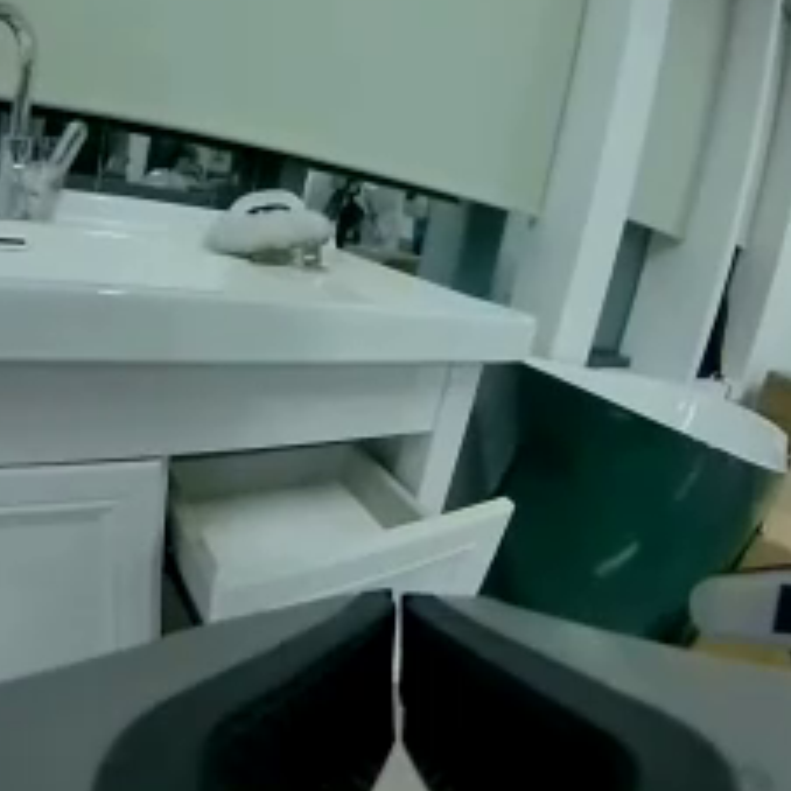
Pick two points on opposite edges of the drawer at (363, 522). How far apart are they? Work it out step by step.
Physical span ≈ 31.5 cm
Endpoints: (172, 542), (510, 508)
Span in pixels = √((510 - 172)² + (542 - 508)²) = 340 px
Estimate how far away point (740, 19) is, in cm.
195.2
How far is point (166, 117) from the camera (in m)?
0.928
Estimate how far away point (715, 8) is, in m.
1.891
